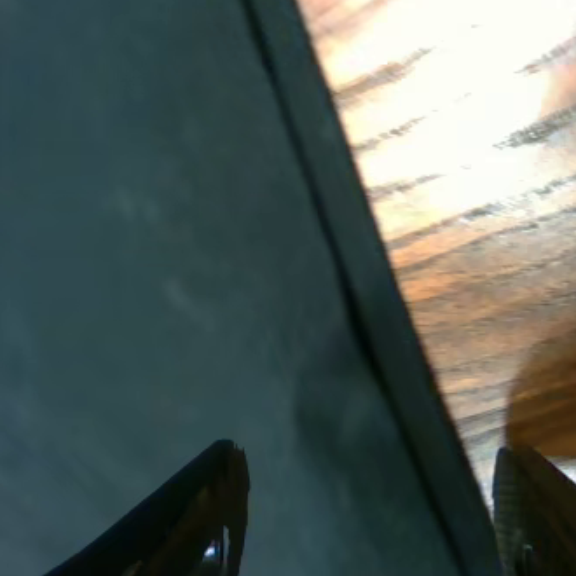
Prompt: Alignment to the dark fabric at 84,313, two components please: lateral and vertical. Use inches.
Response: Move 2.5 in left and 0.4 in up to align with the dark fabric at 84,313.

Prompt: What's the camera depth reading for the dark fabric at 84,313 in inches?
Response: The camera is 4.9 in from the dark fabric at 84,313.

